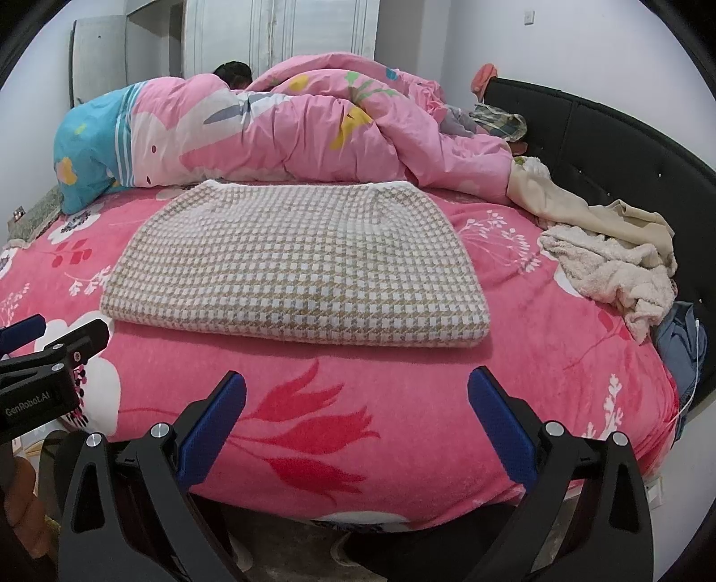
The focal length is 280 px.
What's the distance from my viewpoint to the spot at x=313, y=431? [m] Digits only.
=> 0.210
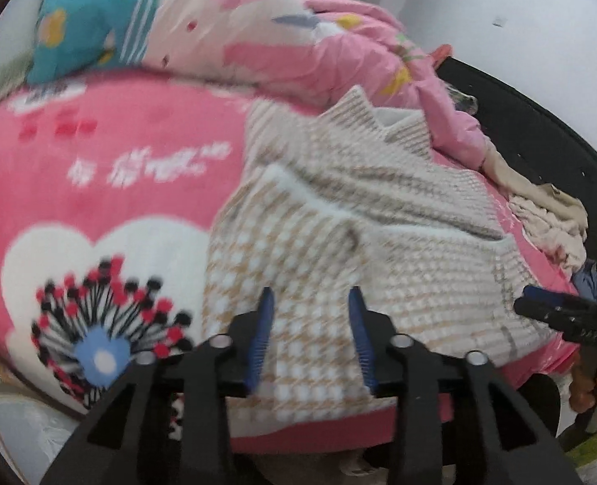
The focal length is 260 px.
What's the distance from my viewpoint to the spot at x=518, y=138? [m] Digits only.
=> 0.720
